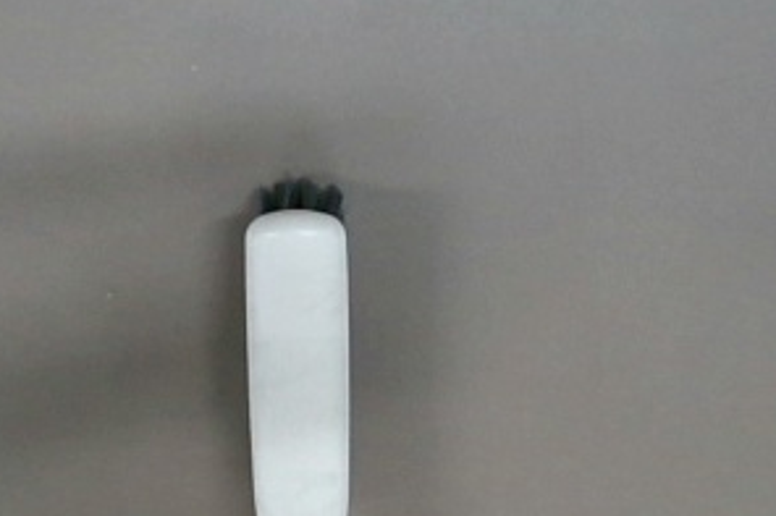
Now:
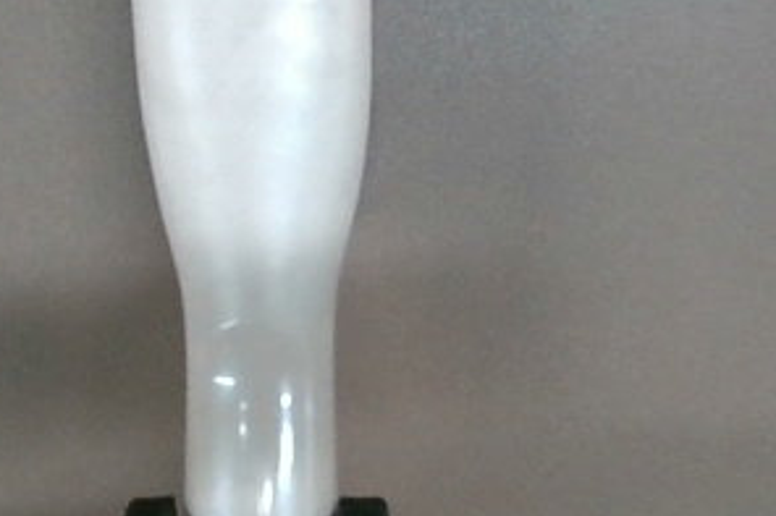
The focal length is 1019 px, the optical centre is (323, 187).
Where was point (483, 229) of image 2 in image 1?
[382, 479]
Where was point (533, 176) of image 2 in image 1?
[404, 456]
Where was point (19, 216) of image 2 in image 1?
[169, 477]
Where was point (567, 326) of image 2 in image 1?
out of view
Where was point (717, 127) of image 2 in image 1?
[488, 433]
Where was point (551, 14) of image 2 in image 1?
[411, 387]
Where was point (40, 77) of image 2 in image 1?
[177, 418]
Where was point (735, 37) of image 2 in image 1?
[495, 394]
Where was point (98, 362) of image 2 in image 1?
out of view
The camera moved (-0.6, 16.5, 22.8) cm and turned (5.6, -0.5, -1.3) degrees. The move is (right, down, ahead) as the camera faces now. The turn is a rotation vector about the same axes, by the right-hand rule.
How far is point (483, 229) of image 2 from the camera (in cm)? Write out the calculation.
In image 1: (382, 479)
Lens distortion: small
Corrected for the turn = (382, 479) rotated by (-5.6, 0.5, 1.3) degrees = (385, 592)
Parallax in y = 592 - 229 = 363 px
Pixels from centre = 592 - 187 = 405 px
Depth = (focal length * move down - pixels from centre * move ahead) / parallax = (1019 * 16.5 - 405 * 22.8) / 363 = (16813.5 - 9234) / 363 = 7579.5 / 363 = 20.9 cm
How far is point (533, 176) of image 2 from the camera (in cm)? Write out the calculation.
In image 1: (404, 456)
Lens distortion: small
Corrected for the turn = (404, 456) rotated by (-5.6, 0.5, 1.3) degrees = (408, 568)
Parallax in y = 568 - 176 = 392 px
Pixels from centre = 568 - 187 = 381 px
Depth = (focal length * move down - pixels from centre * move ahead) / parallax = (1019 * 16.5 - 381 * 22.8) / 392 = (16813.5 - 8686.8) / 392 = 8126.7 / 392 = 20.7 cm
